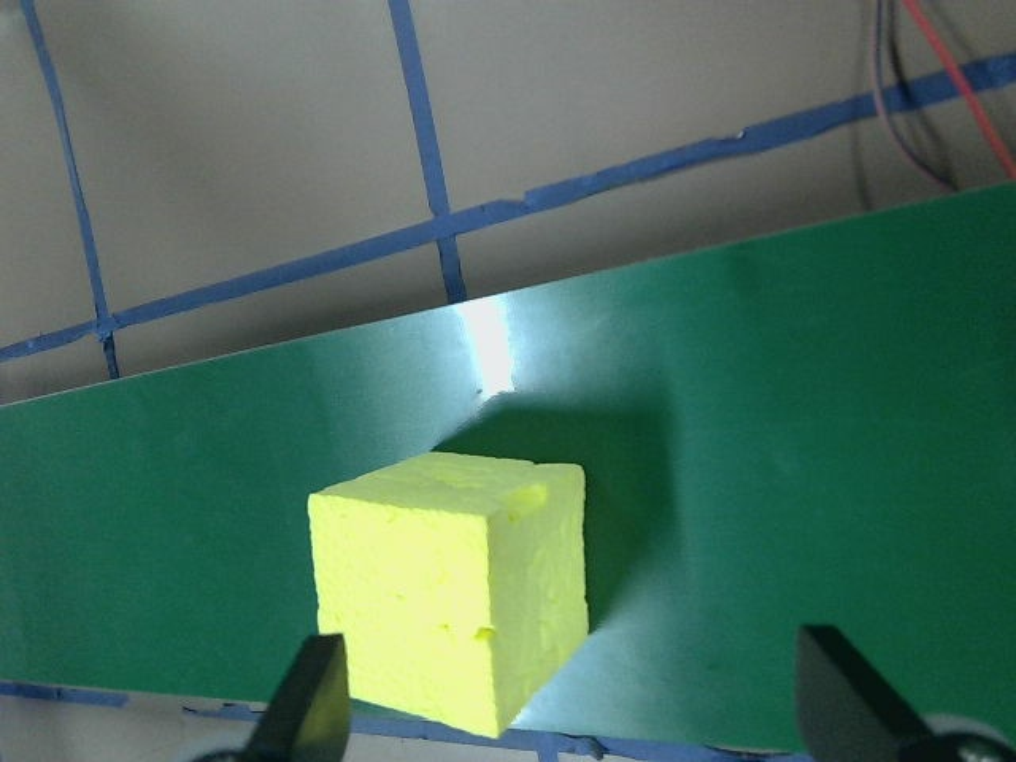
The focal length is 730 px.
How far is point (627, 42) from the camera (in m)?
0.28
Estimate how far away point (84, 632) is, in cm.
36.3
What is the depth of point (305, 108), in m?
0.35
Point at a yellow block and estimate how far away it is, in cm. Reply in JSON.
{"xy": [453, 586], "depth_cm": 19.8}
